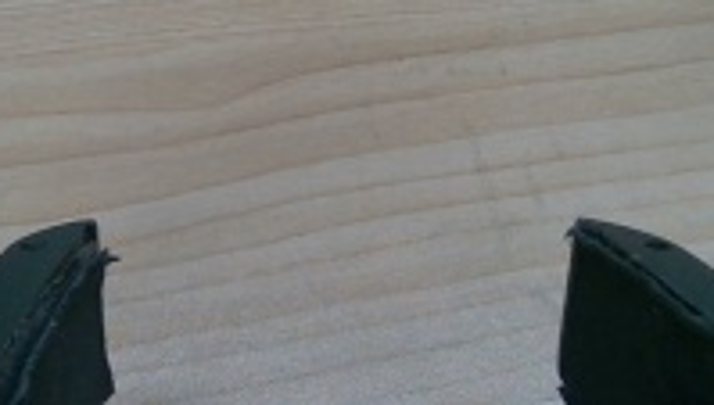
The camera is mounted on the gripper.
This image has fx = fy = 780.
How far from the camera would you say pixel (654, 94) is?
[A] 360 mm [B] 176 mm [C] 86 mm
B
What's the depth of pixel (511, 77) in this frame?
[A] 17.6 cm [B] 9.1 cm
A
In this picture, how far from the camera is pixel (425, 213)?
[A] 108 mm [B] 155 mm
B
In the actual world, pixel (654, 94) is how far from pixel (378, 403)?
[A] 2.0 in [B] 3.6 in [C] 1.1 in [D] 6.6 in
B
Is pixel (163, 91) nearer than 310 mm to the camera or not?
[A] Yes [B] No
A
